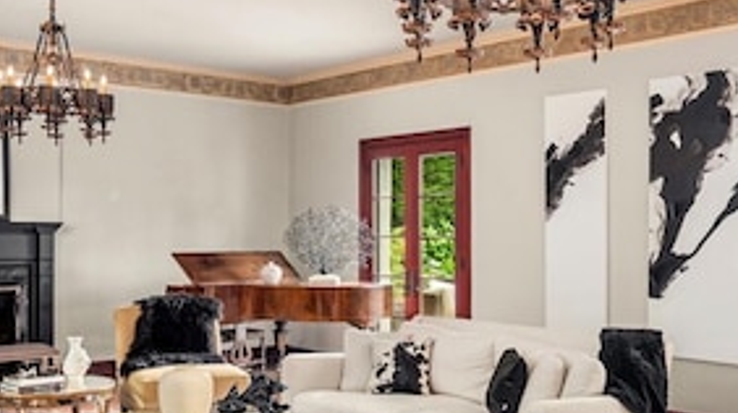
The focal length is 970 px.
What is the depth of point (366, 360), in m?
5.73
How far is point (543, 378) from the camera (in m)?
4.72
